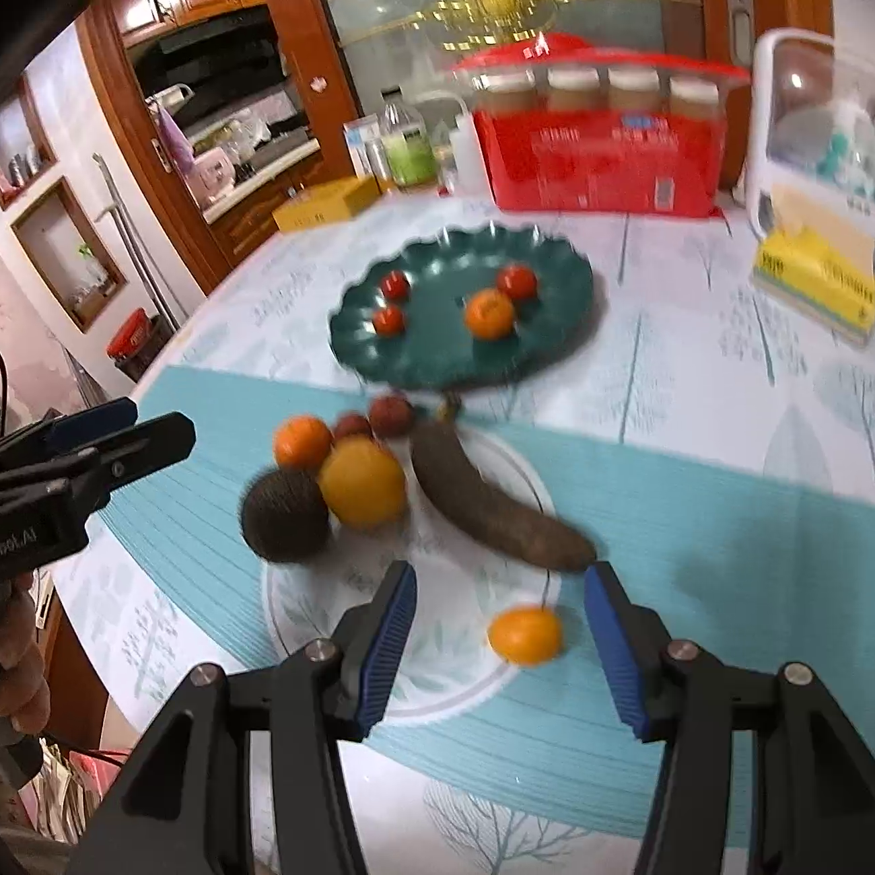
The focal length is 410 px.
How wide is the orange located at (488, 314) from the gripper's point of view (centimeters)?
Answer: 3.9 centimeters.
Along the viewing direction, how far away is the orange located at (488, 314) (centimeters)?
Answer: 29.8 centimeters.
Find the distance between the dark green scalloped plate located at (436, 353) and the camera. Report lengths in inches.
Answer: 12.8 inches.
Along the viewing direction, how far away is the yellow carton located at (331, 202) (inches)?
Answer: 20.8 inches.
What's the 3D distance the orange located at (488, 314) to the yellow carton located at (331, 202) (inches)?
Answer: 18.4 inches.
